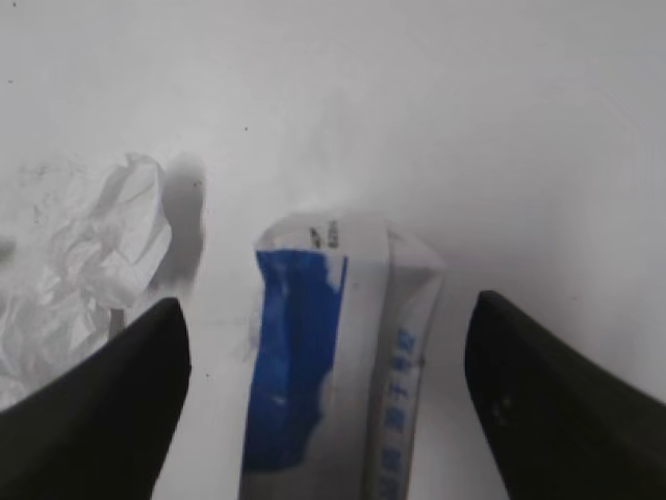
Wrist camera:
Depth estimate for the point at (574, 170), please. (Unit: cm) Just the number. 19.9
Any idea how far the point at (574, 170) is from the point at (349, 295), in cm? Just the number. 14.1
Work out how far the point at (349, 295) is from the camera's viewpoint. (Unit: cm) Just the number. 9.5
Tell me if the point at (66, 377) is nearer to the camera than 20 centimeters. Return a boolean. True
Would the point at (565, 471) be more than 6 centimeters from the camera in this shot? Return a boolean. True
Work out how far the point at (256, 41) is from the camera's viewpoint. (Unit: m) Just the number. 0.193
